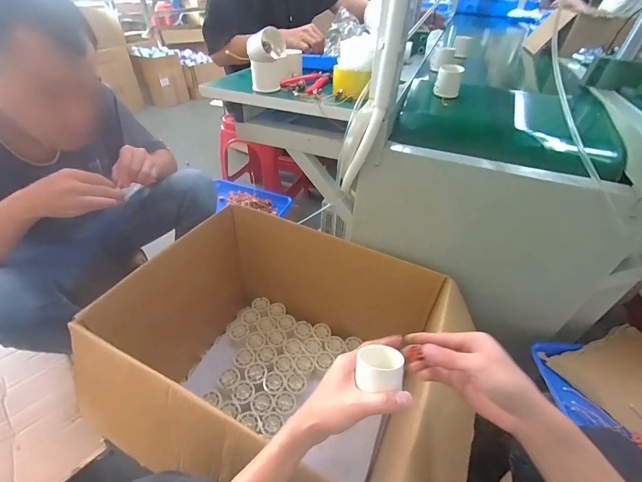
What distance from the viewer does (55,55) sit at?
479mm

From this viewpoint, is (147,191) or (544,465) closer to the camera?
(544,465)

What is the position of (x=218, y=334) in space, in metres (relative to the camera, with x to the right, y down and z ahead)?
(-0.310, 0.281, 0.940)

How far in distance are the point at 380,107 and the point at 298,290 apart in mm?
599

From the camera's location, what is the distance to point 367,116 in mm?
536

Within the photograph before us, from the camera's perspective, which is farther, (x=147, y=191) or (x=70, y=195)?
(x=147, y=191)

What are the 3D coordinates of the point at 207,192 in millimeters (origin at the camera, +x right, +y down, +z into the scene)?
(-308, -132, 843)

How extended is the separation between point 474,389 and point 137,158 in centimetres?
71.4

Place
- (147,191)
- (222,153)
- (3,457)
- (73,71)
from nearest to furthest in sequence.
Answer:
(73,71), (3,457), (147,191), (222,153)

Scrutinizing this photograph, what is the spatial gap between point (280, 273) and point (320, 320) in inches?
7.57

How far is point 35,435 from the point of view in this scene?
60.8 centimetres

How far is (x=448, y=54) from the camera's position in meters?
0.838

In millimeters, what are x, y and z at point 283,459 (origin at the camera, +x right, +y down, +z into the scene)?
(-39, 223, 320)

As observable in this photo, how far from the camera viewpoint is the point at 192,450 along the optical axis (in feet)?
1.525

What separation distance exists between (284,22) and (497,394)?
119.5cm

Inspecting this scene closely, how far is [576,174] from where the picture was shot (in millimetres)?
510

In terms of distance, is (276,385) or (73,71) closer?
(73,71)

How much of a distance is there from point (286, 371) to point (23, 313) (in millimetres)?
569

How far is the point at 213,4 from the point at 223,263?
722 mm

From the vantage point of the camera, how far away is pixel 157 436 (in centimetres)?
49.1

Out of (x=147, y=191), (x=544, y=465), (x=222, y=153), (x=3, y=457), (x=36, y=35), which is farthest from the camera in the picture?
(x=222, y=153)

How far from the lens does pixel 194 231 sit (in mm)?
742

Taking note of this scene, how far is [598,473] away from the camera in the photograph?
29.3 centimetres
